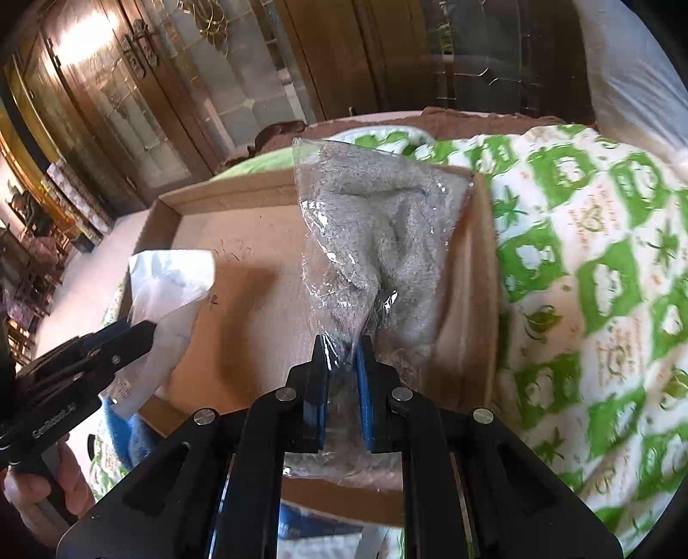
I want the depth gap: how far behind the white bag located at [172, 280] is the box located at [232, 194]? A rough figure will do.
0.04 metres
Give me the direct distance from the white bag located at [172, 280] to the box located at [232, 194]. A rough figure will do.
0.09 metres
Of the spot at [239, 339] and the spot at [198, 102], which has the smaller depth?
the spot at [239, 339]
